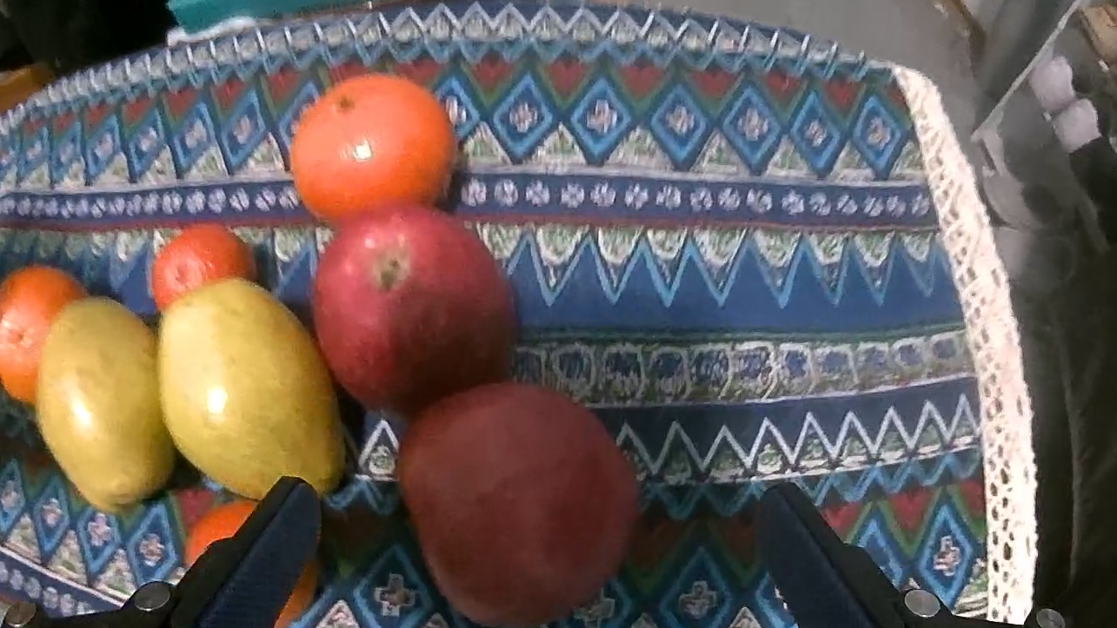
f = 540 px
To put the yellow-green fruit at [242, 373] at the dark red apple at [521, 495], which way in the frame must it move? Choose up or down.
(A) down
(B) up
A

To get the yellow-green fruit at [242, 373] to the horizontal middle of the wrist-camera image, which way does it need to be moved sideways?
(A) left
(B) right
B

Compared with 3 cm, is the dark red apple at [521, 495] narrower?
(A) No
(B) Yes
A

Picture-wise, does getting the small orange at [376, 142] to the dark red apple at [521, 495] require moving it down or up?
(A) down
(B) up
A

